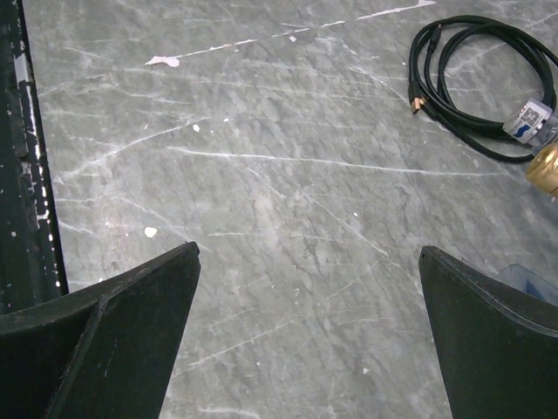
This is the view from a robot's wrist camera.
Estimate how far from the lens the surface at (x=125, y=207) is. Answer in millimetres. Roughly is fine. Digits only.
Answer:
350
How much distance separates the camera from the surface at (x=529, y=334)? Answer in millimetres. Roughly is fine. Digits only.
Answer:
65
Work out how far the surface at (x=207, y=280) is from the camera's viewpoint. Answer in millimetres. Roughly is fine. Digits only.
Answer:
331
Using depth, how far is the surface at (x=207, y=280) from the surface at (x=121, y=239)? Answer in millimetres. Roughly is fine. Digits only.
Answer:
82
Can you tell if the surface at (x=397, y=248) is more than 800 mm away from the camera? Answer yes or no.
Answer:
no
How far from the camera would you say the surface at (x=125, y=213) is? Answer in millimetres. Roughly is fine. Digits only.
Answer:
349
